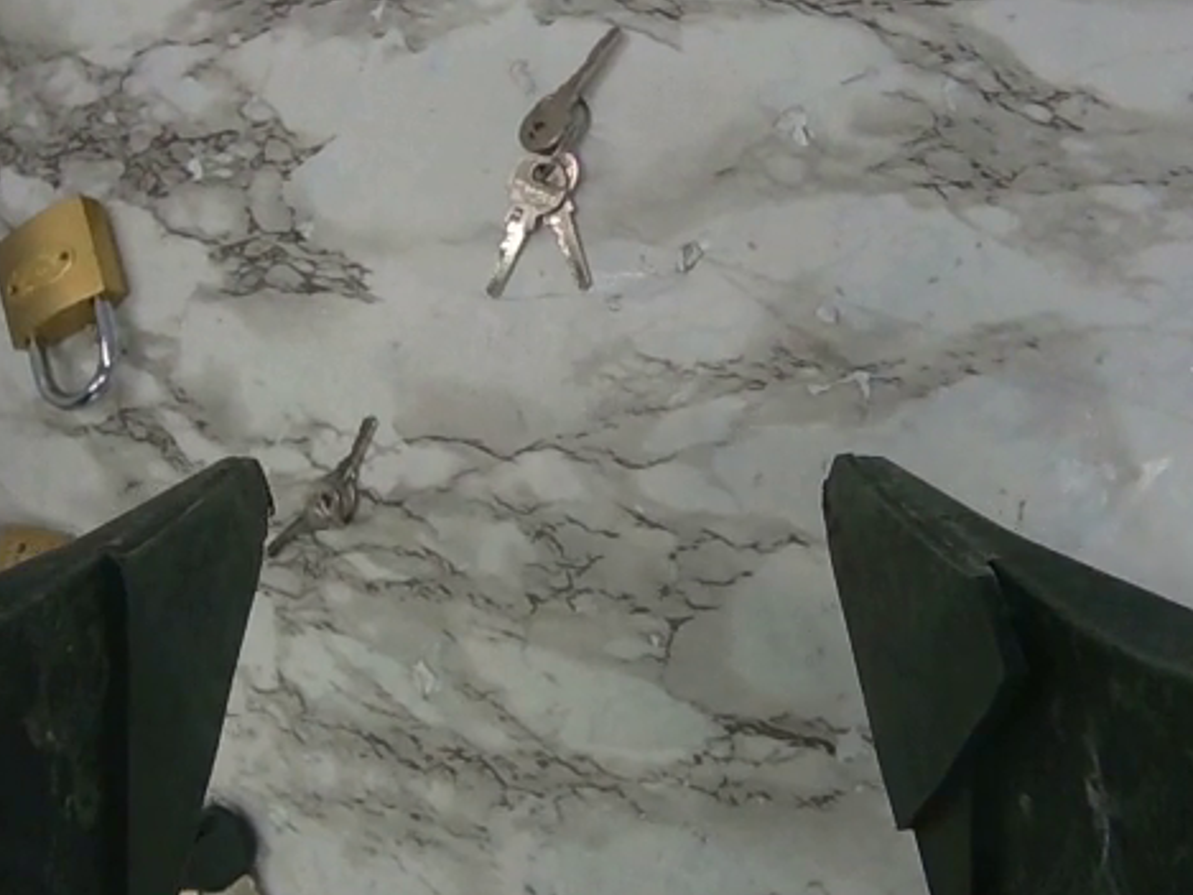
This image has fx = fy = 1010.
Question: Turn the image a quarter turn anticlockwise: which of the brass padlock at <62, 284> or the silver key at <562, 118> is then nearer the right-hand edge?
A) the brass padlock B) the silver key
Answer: A

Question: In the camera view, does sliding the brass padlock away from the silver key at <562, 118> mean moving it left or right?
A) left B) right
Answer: A

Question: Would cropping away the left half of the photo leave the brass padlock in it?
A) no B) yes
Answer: A

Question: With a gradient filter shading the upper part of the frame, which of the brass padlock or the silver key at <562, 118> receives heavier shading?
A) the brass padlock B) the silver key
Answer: B

